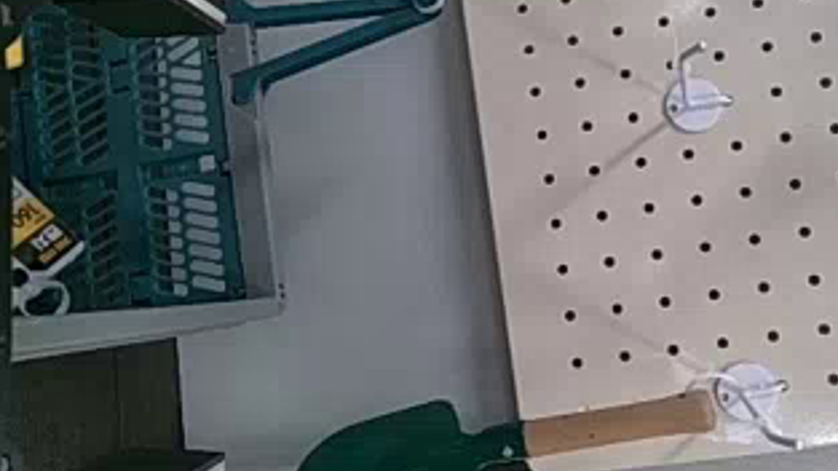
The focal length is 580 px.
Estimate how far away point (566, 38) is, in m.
0.375
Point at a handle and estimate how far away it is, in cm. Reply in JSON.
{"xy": [678, 416], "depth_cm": 26.4}
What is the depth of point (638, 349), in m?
0.350
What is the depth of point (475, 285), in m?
0.401
